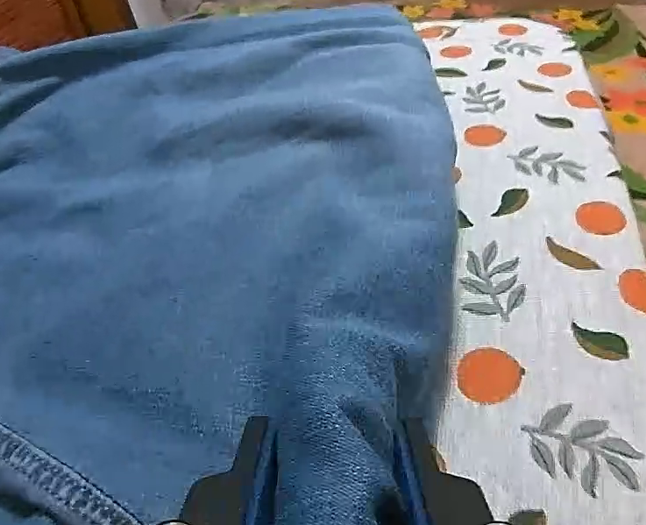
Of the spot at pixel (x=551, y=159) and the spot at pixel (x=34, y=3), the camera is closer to the spot at pixel (x=551, y=159).
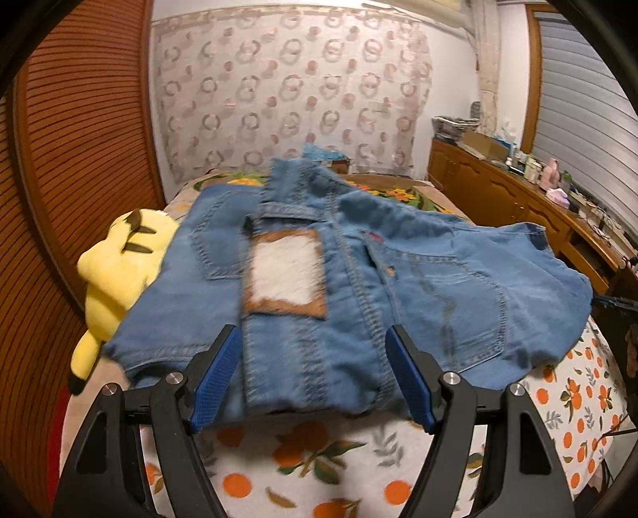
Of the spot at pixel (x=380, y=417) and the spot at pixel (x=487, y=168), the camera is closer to the spot at pixel (x=380, y=417).
